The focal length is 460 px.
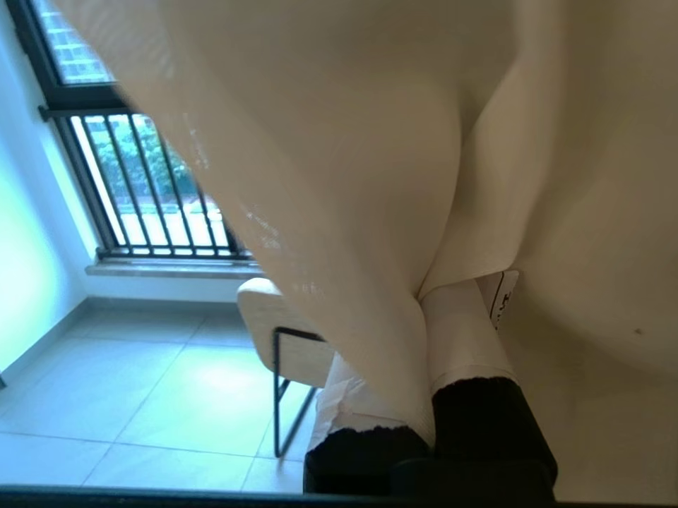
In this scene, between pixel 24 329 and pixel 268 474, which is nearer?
pixel 268 474

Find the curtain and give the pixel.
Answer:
(342, 140)

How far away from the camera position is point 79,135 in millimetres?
2320

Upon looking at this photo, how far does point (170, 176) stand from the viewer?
2345 mm

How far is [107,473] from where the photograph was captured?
1775 mm

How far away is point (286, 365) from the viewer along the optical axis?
1.482 m

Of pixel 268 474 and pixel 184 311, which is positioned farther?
pixel 184 311

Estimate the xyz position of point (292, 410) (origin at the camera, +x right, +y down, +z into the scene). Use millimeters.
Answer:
(-192, 659, 1916)

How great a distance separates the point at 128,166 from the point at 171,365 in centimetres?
102.3

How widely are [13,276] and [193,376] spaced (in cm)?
101.9

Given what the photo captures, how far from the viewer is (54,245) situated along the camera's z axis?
249.2 centimetres

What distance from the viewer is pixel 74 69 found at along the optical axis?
7.111 feet

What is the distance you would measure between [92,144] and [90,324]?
98.5 centimetres

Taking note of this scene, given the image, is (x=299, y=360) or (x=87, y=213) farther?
(x=87, y=213)

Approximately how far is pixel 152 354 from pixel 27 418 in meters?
0.555

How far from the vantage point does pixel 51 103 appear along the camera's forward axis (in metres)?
2.242

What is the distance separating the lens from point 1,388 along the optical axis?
2252 mm

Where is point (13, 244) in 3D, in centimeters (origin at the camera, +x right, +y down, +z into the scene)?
(-157.0, -4.5, 229.1)
